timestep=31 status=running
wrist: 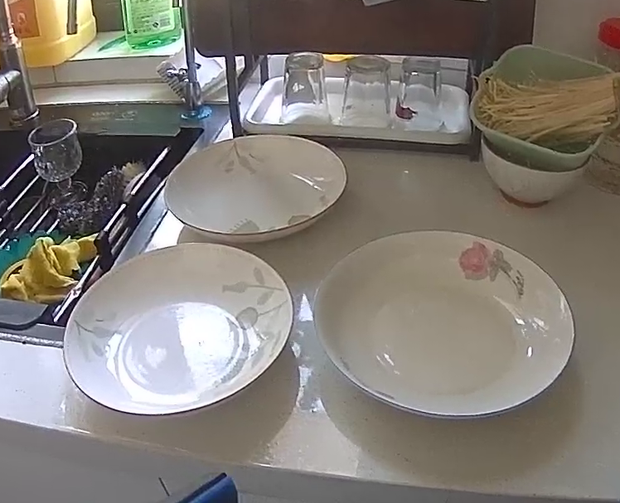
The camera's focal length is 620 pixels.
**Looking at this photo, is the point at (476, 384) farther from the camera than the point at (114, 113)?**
no

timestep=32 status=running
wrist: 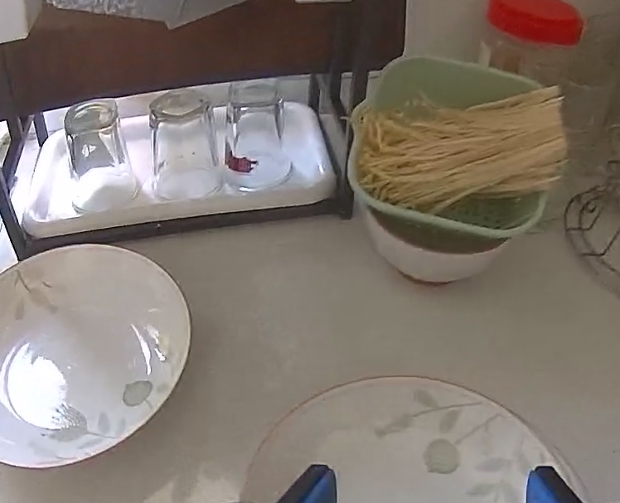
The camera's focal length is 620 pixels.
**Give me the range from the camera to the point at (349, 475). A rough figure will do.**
35 cm

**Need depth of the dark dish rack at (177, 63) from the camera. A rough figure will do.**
49 cm

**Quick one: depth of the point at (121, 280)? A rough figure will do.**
45 cm

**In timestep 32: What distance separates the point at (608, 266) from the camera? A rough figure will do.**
50 cm

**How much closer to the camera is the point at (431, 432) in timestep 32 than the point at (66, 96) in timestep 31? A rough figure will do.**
56 cm

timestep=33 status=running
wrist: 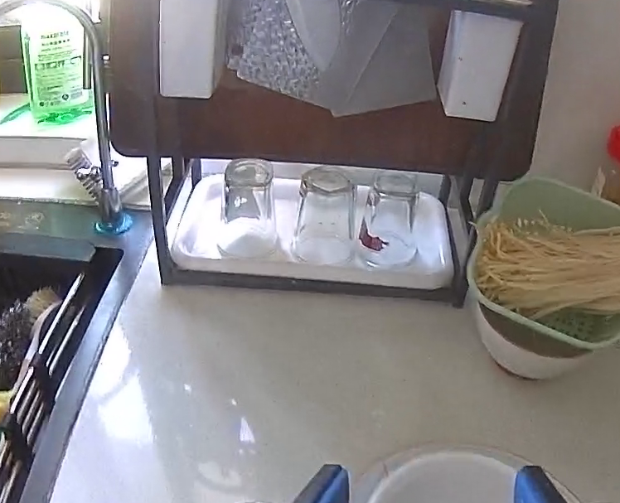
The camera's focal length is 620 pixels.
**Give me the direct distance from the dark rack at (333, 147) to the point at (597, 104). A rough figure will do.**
29 cm

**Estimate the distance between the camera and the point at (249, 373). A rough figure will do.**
51 cm

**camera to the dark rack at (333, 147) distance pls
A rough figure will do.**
58 cm

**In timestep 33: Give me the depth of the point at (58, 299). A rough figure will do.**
61 cm

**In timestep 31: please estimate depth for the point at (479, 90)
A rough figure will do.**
61 cm

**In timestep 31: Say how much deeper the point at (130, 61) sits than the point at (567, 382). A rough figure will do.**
47 cm

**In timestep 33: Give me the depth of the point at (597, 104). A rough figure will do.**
60 cm

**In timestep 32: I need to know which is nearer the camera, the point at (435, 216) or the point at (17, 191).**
the point at (435, 216)

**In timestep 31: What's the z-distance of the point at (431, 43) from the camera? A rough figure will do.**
71 cm

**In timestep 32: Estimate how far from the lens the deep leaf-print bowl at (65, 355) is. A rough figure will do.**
42 cm

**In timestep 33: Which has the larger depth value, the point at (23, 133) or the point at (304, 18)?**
the point at (23, 133)

